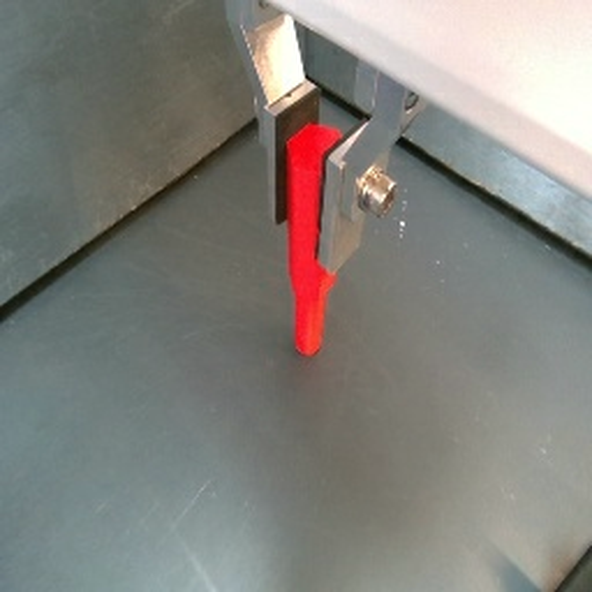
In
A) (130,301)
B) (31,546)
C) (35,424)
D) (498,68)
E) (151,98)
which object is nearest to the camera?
(498,68)

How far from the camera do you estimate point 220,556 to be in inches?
6.20

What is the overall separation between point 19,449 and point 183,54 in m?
0.217

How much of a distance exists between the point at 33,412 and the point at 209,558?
0.110 meters

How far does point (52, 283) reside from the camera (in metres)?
0.225

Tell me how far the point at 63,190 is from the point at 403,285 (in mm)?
218

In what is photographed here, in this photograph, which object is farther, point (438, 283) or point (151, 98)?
point (151, 98)

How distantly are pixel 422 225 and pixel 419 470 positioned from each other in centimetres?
13.3

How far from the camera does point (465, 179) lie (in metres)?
0.273

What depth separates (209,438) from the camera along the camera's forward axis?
0.596 ft

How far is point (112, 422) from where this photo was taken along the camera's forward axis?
18.5 cm

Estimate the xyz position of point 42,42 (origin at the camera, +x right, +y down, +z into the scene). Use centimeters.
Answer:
(-14.7, -11.5, 21.5)

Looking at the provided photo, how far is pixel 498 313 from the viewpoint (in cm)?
22.1

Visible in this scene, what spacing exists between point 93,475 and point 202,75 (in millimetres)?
218

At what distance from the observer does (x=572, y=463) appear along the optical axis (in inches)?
7.06

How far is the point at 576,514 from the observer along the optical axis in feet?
0.552

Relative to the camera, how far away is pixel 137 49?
24.6 cm

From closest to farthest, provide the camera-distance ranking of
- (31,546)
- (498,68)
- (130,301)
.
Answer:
(498,68) → (31,546) → (130,301)

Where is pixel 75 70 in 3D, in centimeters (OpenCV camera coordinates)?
(-13.4, -10.7, 22.5)

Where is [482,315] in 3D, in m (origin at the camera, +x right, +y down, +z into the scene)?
(0.118, 0.008, 0.220)

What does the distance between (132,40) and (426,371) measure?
248mm

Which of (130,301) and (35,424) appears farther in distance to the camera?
(130,301)

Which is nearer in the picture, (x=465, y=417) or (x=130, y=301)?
(x=465, y=417)
